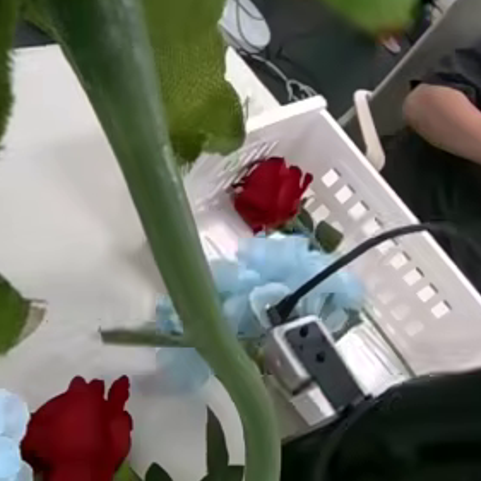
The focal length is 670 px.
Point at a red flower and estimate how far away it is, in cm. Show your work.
Position in the image: (269, 194)
Edge pixels: (245, 223), (294, 166)
Size in pixels = sqrt((294 - 245)**2 + (223 - 166)**2) = 75 px
True size ~ 8.1 cm
Distance from the camera = focal length * true size / size in pixels = 670 * 8.1 / 75 = 72.4 cm
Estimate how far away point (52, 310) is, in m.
0.52
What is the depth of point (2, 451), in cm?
32.6
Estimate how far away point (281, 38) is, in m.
2.94
